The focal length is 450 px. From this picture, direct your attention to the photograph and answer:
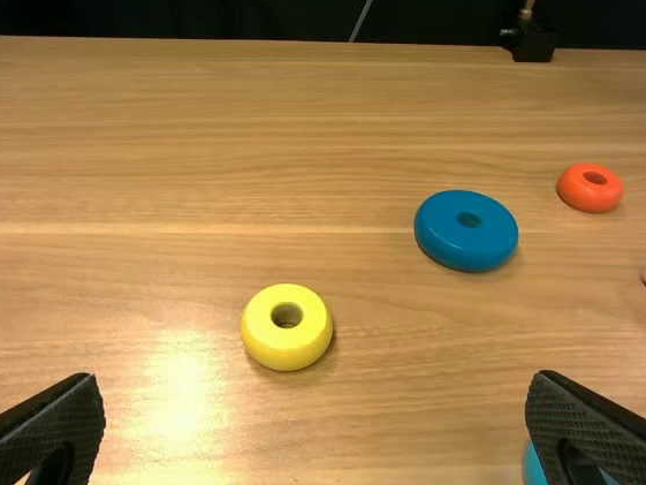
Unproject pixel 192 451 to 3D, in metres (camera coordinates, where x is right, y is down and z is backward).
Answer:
(-0.058, 0.094, -0.199)

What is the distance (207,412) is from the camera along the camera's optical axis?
21.2 cm

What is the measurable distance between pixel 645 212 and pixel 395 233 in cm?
19.6

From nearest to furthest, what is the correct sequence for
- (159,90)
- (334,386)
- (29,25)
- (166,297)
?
(334,386) < (166,297) < (159,90) < (29,25)

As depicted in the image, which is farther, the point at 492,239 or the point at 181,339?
the point at 492,239

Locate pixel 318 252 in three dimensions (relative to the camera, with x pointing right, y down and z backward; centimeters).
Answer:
(-0.3, 0.7, -29.5)

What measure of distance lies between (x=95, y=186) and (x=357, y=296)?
0.216 meters

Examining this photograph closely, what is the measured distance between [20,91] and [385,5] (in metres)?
0.417

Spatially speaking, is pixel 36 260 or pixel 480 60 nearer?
pixel 36 260

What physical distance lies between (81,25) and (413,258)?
1.689 ft

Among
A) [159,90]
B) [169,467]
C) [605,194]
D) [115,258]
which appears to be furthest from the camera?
[159,90]

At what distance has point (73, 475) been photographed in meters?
0.069

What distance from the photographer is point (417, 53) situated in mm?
550

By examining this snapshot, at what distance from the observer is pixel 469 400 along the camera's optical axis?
224mm

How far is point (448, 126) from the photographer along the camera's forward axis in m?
0.425

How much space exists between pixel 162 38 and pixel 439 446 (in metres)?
0.553

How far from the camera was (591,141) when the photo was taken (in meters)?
0.418

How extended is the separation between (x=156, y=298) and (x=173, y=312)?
0.016 metres

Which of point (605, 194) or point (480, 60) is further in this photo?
point (480, 60)

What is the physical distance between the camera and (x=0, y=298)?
0.253 metres

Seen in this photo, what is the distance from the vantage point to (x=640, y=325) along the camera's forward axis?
264 mm

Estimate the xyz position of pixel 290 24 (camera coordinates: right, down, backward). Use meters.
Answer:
(-0.040, -0.270, -0.555)

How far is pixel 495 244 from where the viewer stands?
28.0cm
